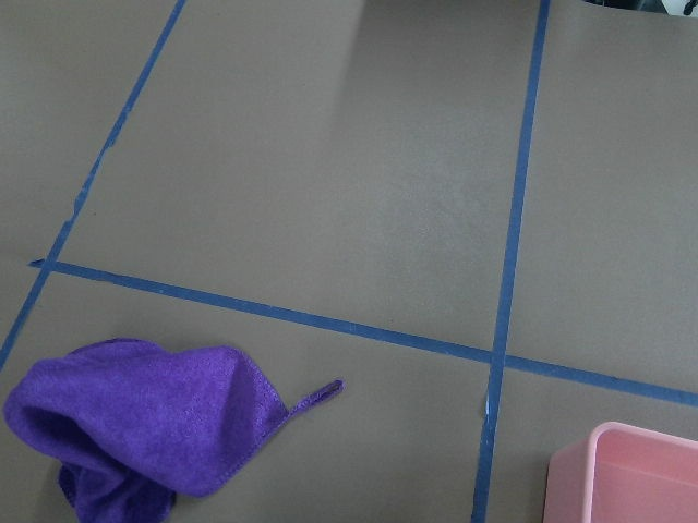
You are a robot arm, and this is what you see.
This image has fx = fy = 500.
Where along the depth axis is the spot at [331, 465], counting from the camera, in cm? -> 37.8 centimeters
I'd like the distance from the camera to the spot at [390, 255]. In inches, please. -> 17.3 inches
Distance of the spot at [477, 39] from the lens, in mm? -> 529 millimeters
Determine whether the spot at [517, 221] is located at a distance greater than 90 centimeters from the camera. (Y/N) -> N
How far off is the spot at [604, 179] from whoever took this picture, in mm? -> 456 millimeters
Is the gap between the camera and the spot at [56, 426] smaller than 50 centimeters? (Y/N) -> Y
